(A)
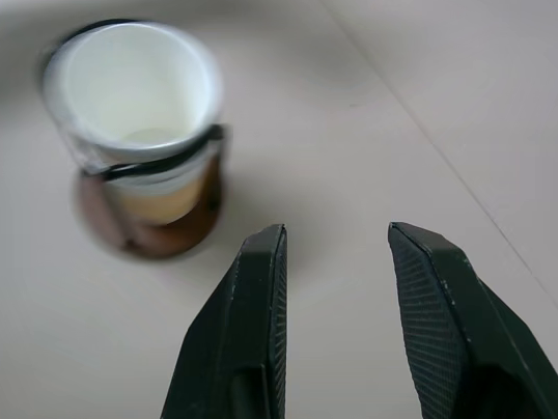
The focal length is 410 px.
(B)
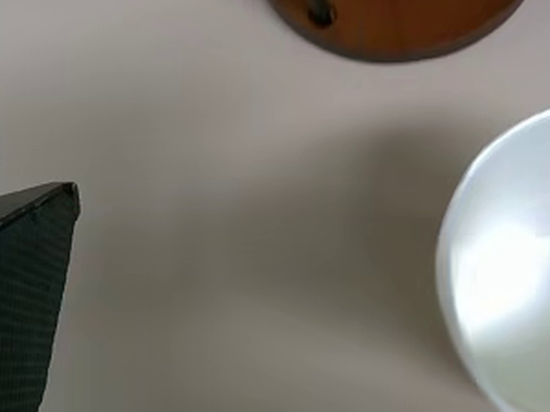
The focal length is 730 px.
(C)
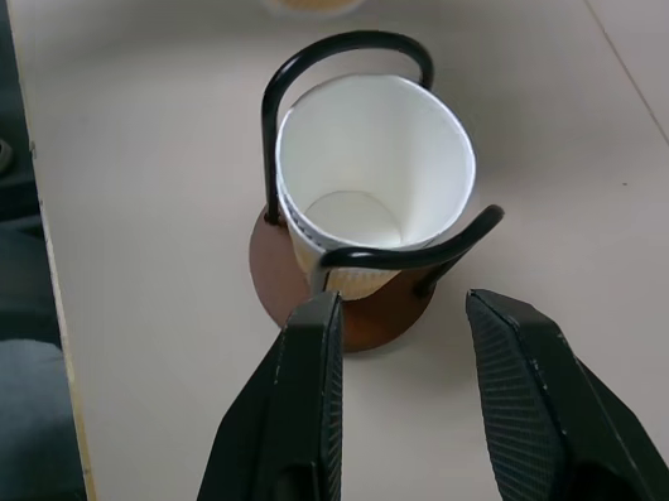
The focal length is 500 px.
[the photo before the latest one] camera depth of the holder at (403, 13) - 248 millimetres
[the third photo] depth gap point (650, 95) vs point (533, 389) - 287 millimetres
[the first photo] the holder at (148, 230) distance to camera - 318 millimetres
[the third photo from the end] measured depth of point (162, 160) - 208 millimetres
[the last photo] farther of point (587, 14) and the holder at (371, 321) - point (587, 14)
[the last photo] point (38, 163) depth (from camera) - 287 millimetres
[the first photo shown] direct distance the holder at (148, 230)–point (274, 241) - 253 millimetres
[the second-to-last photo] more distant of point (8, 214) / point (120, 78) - point (120, 78)
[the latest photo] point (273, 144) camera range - 203 millimetres
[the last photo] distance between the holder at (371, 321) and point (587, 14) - 299 millimetres
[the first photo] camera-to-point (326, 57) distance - 427 millimetres
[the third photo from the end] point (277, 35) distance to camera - 424 millimetres
